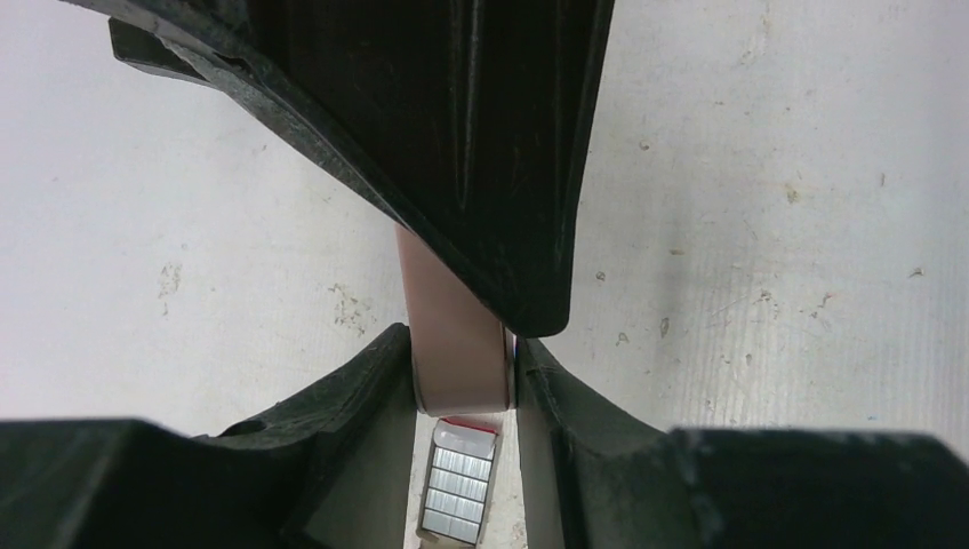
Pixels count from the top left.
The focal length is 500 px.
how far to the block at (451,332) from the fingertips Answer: Approximately 33mm.
